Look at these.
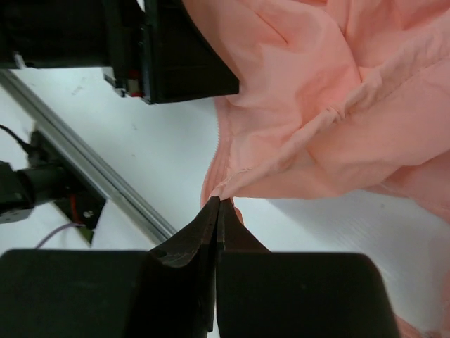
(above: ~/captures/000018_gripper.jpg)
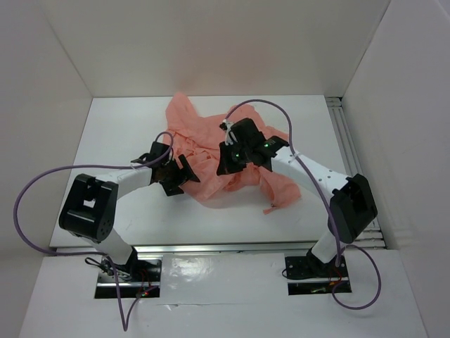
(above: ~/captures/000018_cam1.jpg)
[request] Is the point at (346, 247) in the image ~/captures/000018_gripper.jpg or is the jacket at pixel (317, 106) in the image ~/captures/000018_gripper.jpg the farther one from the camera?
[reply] The point at (346, 247) in the image ~/captures/000018_gripper.jpg.
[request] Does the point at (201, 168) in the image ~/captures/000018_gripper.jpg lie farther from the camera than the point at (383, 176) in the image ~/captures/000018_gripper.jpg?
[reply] Yes
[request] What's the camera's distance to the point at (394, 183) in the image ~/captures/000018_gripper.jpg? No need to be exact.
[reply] Roughly 228 mm.
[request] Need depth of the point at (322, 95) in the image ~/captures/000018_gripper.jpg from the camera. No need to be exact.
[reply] Roughly 220 mm.
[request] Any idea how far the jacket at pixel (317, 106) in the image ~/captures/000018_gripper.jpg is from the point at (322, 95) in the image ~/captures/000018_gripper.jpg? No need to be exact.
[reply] Around 9 mm, point to point.
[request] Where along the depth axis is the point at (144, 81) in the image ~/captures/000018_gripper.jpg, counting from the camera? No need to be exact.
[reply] About 194 mm from the camera.
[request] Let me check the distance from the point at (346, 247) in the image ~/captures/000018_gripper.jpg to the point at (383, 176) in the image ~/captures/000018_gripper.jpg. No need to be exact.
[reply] 101 mm
